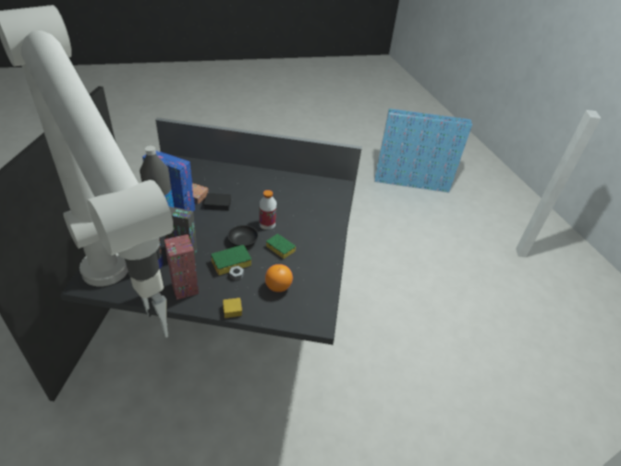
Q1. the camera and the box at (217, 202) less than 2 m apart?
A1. yes

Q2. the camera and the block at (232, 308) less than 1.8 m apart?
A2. yes

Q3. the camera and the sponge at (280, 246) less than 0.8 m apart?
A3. no

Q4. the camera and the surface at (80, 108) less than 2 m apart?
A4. yes

